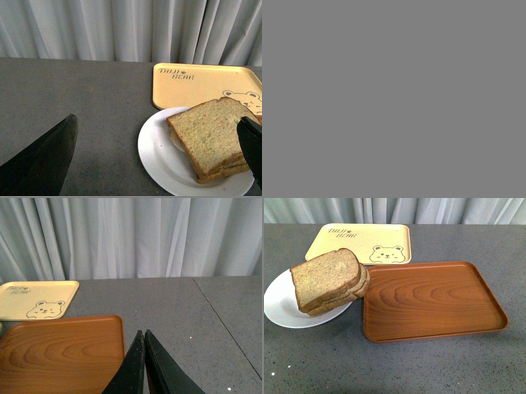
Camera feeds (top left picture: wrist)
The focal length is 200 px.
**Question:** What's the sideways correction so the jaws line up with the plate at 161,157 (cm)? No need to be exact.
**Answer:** right: 3

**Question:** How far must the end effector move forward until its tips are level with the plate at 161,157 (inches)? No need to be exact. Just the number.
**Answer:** 6

